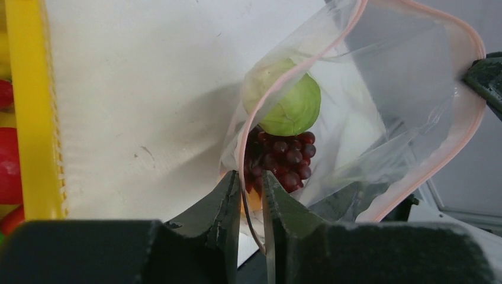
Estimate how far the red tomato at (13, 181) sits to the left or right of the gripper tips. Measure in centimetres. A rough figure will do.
Left 23 centimetres

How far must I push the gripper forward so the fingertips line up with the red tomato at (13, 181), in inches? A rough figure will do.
~2 inches

